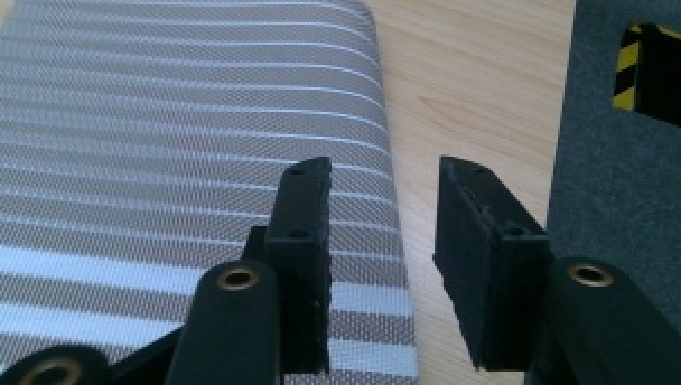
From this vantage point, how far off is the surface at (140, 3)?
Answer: 27.9 centimetres
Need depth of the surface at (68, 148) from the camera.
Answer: 23.2 centimetres
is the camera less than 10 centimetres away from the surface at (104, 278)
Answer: no
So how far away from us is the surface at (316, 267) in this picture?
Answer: 7.4 centimetres
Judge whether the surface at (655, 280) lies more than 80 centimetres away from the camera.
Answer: yes
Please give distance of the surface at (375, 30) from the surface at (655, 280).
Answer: 93.0 centimetres
